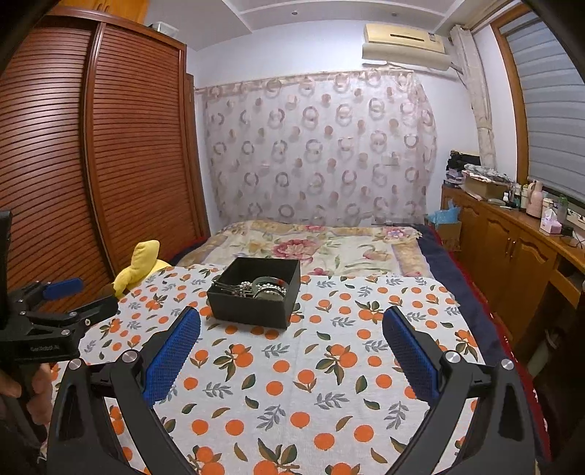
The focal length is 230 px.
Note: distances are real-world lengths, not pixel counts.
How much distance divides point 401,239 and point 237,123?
185.4 cm

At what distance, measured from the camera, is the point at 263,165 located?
6.971 ft

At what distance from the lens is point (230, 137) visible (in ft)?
6.74

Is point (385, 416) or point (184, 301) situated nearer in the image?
point (385, 416)

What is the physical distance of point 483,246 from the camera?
117.1 centimetres

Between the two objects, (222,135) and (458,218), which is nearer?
(458,218)

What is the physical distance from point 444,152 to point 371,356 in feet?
7.49

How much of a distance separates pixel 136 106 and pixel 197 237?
0.94m

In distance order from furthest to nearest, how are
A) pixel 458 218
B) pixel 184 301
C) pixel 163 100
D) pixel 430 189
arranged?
pixel 430 189 > pixel 458 218 > pixel 163 100 > pixel 184 301

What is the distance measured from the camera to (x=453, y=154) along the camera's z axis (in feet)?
5.28

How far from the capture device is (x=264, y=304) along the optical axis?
315 millimetres

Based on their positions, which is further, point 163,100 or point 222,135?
point 222,135

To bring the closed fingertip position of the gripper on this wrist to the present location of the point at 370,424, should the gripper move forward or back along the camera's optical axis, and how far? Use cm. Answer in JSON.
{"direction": "forward", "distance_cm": 4.4}

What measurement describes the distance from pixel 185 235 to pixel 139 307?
39.14 inches

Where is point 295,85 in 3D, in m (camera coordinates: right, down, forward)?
(0.037, -1.543, 1.752)

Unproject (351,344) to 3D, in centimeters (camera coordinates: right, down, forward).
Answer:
(8.5, 13.8, 28.8)

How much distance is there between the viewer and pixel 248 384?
239 millimetres

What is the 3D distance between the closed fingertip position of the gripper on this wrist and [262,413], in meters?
0.17

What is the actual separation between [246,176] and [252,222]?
0.84 metres

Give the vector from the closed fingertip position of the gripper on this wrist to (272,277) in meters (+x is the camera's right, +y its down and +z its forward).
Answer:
(-0.037, 0.022, 0.295)

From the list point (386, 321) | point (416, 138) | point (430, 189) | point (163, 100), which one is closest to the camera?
point (386, 321)

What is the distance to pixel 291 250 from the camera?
1254mm

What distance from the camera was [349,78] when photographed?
162.3 cm

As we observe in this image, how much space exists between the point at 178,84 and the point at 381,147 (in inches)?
69.33

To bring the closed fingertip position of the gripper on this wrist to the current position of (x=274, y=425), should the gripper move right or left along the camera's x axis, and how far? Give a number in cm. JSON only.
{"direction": "left", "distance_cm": 1.9}

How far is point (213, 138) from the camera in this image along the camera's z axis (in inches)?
82.00

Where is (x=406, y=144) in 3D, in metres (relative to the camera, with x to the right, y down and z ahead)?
(1.072, -0.957, 1.747)
